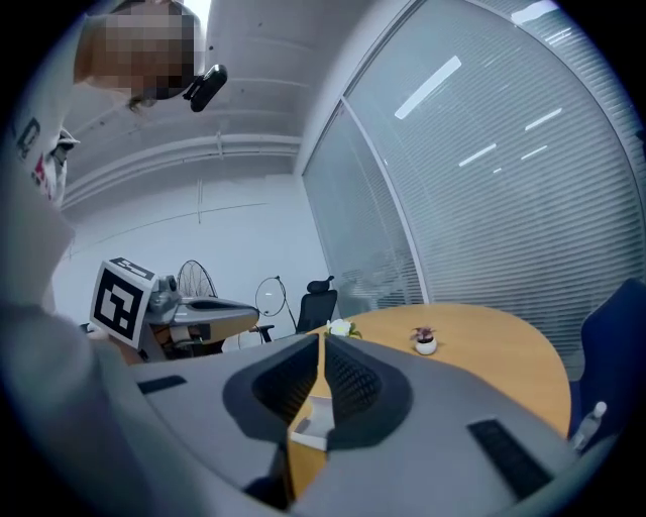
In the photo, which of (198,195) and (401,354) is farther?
(198,195)

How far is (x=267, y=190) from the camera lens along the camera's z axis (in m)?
1.876

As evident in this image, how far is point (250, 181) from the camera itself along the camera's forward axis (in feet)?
5.962

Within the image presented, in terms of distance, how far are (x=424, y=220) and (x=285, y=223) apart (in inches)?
61.45

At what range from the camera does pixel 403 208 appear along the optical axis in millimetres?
796

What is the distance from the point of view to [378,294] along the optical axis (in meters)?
1.138

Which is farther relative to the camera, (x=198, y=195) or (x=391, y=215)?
(x=198, y=195)

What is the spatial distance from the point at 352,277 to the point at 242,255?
123.0 cm

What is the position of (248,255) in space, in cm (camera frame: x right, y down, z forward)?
(-88.0, -3.1, 160.9)

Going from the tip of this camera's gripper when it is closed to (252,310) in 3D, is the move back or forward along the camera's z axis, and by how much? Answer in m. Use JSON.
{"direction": "forward", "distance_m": 0.079}

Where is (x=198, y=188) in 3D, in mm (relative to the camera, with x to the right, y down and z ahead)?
(-1670, -922, 1520)

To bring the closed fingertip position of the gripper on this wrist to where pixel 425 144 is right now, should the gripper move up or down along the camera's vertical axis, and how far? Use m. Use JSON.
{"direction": "up", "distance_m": 0.631}

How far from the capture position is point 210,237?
4.891 ft

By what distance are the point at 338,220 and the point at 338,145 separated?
687 mm

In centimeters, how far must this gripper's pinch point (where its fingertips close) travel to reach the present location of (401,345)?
50.6

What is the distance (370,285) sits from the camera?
3.899ft

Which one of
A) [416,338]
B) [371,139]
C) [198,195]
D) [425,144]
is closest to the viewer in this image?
[416,338]

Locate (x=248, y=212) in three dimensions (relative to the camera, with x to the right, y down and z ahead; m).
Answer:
(-0.961, -0.576, 1.717)

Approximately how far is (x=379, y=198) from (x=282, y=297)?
1.381 m

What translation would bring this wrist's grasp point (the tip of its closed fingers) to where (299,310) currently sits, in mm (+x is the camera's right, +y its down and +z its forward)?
(-298, 541, 1553)

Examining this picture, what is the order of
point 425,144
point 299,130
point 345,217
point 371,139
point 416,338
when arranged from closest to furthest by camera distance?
point 416,338, point 425,144, point 371,139, point 345,217, point 299,130

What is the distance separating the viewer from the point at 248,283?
1.546 meters

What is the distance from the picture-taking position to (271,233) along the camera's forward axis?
1.753 m

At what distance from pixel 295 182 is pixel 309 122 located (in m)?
0.835

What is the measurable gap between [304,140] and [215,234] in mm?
1591

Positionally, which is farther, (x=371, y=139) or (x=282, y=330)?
(x=282, y=330)

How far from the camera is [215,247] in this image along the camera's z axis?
1.493 meters
